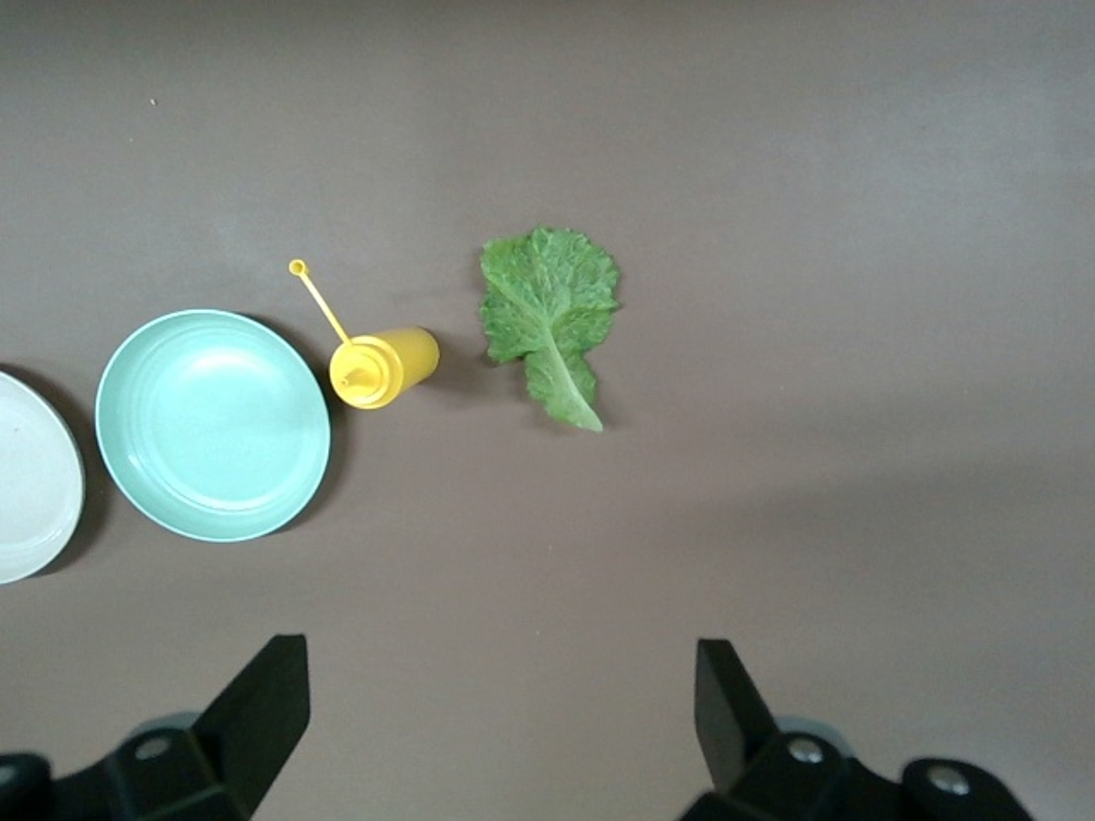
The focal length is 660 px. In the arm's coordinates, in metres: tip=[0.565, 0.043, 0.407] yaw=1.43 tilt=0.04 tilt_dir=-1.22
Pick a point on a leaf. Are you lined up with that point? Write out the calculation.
Leaf: pixel (550, 303)
Spot straight below the gripper: (549, 419)
Error right in the image ≈ 0.001 m
Error up in the image ≈ 0.097 m
Image right, in the arm's axes = (cos(yaw), sin(yaw)) = (cos(1.43), sin(1.43)) = (0.140, 0.990)
Image up, in the arm's axes = (-sin(yaw), cos(yaw)) = (-0.990, 0.140)
Move = error right × image right + error up × image up = 0.001 × (0.140, 0.990) + 0.097 × (-0.990, 0.140) = (-0.096, 0.015) m
New position = tip + move = (0.565, 0.043) + (-0.096, 0.015) = (0.469, 0.058) m
Length of the move = √((-0.096)² + 0.015²) = 0.097 m
Lined up (within 0.02 m)? 0.097 ≥ 0.02, so no
